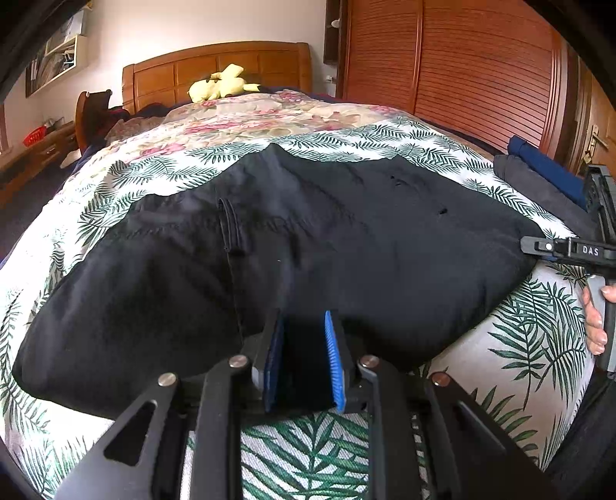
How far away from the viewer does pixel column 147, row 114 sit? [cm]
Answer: 104.6
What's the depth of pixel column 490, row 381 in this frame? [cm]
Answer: 11.0
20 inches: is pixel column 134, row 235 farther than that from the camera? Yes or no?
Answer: no
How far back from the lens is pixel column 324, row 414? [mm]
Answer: 103
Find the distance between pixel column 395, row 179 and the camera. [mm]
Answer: 278
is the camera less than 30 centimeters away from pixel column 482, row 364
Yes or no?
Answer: yes
